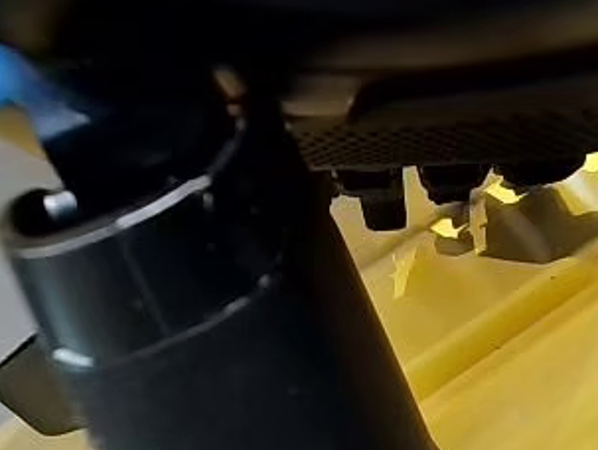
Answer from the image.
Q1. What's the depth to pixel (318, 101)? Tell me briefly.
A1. Approximately 6.1 cm.

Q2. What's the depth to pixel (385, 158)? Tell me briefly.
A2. Approximately 7.7 cm.

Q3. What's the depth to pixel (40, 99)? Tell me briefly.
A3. Approximately 5.8 cm.

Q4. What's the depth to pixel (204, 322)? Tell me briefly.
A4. Approximately 5.2 cm.

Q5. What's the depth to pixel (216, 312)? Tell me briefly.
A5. Approximately 5.2 cm.

